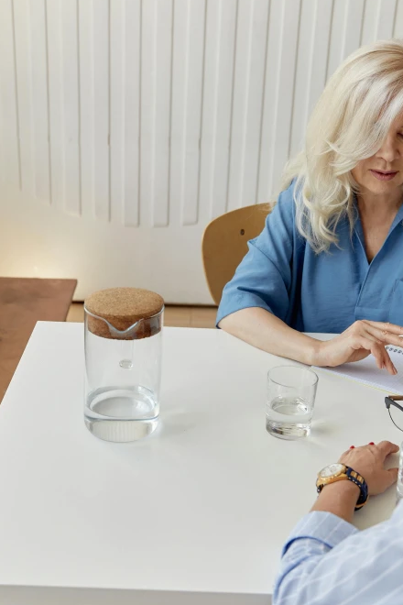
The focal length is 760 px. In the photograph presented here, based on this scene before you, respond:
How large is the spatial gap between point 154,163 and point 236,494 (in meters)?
2.31

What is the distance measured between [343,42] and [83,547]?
2584mm

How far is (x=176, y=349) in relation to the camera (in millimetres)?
1422

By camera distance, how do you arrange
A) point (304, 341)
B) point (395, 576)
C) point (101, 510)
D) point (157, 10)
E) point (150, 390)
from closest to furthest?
point (395, 576)
point (101, 510)
point (150, 390)
point (304, 341)
point (157, 10)

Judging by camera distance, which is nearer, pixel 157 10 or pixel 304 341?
pixel 304 341

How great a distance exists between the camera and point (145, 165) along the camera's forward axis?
3.14 metres

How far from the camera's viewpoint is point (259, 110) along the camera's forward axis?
10.1 feet

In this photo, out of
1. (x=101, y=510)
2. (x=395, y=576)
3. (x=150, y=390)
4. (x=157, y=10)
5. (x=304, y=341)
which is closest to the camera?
(x=395, y=576)

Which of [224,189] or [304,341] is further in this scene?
[224,189]

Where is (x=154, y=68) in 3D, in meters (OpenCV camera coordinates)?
(-0.19, -0.93, 3.00)

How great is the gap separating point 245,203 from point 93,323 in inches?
86.4

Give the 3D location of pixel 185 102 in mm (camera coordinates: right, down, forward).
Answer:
(-65, -808, 3050)

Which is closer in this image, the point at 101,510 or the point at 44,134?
the point at 101,510

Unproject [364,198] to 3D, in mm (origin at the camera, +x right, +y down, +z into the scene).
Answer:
(372, -237, 1719)

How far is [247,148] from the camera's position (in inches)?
123

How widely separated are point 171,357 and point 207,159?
1.89 m

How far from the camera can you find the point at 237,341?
4.85ft

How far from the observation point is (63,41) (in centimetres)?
297

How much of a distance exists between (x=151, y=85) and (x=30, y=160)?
0.60 metres

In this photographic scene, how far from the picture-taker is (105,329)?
3.57 ft

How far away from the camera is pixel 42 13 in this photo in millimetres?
2938

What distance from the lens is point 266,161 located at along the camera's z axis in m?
3.15

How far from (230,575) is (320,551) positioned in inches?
4.0
